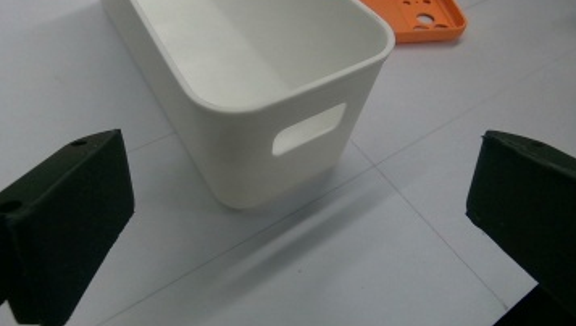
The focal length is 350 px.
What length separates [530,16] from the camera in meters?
0.343

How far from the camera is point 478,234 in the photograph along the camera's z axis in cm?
20.7

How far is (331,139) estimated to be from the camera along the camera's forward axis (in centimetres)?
18.5

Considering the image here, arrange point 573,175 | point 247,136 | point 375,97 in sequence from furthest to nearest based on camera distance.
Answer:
point 375,97 → point 247,136 → point 573,175

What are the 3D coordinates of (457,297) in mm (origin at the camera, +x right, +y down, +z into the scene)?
(90, 71, 185)

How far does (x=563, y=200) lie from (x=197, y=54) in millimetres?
263

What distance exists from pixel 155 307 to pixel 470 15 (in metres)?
0.361

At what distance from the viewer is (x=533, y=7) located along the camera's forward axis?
35.2 centimetres

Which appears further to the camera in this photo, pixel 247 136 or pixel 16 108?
pixel 16 108

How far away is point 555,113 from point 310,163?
0.681ft

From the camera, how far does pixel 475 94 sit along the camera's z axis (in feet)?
0.908

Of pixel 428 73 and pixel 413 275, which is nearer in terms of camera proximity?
pixel 413 275

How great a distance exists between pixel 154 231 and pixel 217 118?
0.099m

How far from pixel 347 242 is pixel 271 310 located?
0.185 feet

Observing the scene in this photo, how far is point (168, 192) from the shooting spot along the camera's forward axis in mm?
208

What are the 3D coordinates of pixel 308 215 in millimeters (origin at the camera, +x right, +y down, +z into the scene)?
(12, 31, 206)

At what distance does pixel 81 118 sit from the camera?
23.5 centimetres

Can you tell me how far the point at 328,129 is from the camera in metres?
0.175

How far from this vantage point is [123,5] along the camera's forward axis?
0.181 meters

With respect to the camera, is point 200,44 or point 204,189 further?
point 200,44

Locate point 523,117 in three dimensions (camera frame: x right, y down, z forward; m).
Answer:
(0.176, -0.034, 0.267)

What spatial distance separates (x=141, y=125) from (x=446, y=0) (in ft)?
0.969

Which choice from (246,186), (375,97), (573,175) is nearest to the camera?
(573,175)
